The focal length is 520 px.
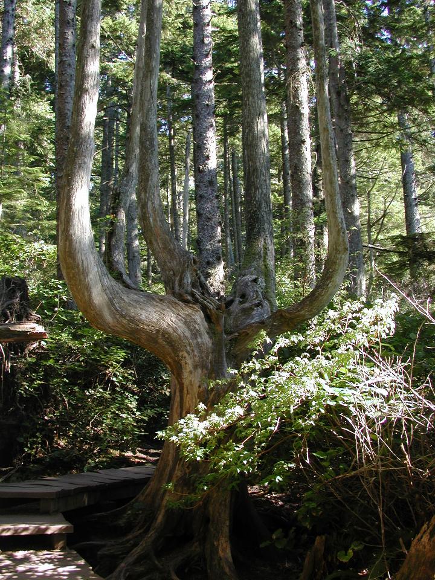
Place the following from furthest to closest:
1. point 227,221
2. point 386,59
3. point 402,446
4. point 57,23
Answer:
point 227,221
point 57,23
point 386,59
point 402,446

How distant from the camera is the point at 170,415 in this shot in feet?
18.7

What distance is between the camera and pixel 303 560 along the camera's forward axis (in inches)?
218

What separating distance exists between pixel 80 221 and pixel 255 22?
528 centimetres

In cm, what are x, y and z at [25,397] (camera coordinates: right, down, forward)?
(-284, 158, 773)

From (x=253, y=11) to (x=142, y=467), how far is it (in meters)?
7.19

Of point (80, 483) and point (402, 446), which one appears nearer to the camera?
point (402, 446)

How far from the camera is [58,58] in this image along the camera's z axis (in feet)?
35.3

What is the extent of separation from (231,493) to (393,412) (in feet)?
7.93

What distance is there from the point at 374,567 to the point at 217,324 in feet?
8.95

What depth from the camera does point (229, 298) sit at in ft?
21.1

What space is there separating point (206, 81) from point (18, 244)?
4.98 m

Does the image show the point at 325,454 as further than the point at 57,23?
No

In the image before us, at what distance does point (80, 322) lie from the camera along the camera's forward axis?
8.65 metres

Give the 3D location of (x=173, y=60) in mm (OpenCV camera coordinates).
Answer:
(-1587, -8329, 18953)

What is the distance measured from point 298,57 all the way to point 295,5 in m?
1.15

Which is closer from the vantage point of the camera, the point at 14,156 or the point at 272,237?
the point at 272,237

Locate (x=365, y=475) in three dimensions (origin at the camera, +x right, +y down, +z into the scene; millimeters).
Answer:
(1145, 1430, 4039)

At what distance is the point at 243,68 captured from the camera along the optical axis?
7.79 m

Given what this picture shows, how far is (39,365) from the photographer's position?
7887 millimetres

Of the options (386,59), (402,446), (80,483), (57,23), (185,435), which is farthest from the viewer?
(57,23)

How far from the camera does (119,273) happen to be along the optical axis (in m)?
5.61

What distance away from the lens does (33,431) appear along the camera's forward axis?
7.66 meters
